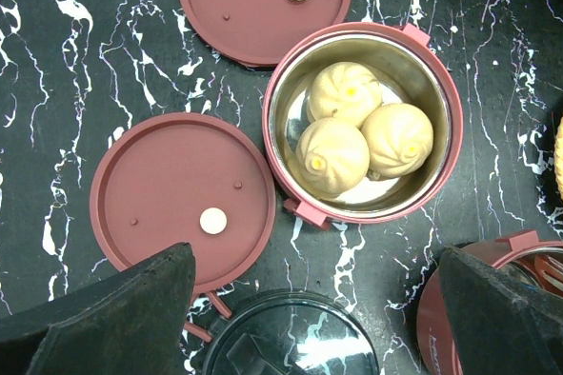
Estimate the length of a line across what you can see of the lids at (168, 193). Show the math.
True span ≈ 14.4 cm
Edge pixels: (100, 163), (267, 239)
Apparent span = √((267 - 100)² + (239 - 163)²) = 183 px
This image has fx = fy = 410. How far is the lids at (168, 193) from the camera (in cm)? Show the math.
Distance = focal length × true span / apparent span = 410 × 14.4 / 183 = 32.3 cm
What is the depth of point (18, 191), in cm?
32.3
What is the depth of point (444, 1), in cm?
37.1
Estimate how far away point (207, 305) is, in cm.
33.6
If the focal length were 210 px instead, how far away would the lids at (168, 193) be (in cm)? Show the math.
Distance = focal length × true span / apparent span = 210 × 14.4 / 183 = 16.5 cm
